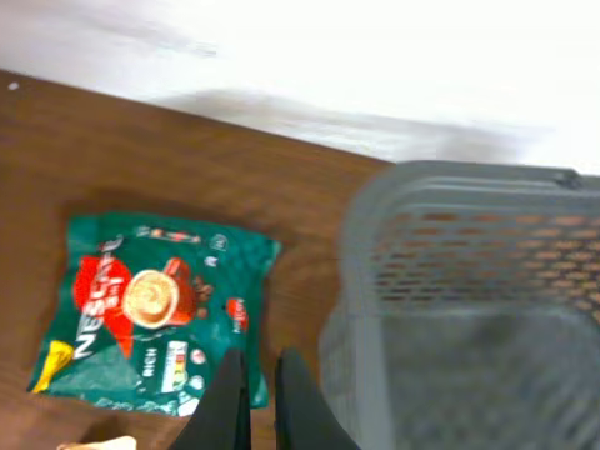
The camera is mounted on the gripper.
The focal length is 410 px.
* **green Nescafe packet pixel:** [151, 313]
